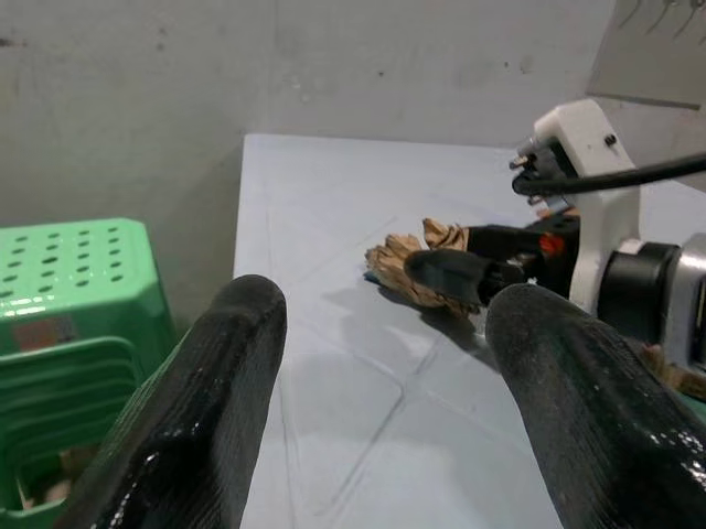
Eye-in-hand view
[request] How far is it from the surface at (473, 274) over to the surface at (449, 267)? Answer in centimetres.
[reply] 2.1 cm.
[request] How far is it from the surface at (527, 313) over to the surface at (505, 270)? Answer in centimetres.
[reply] 13.7 cm.
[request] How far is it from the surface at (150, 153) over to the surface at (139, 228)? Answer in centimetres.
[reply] 16.6 cm.
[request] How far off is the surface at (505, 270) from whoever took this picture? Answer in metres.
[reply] 0.220 m.
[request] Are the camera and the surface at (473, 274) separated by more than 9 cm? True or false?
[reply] True.
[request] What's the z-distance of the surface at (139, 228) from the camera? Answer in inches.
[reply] 28.7 in.
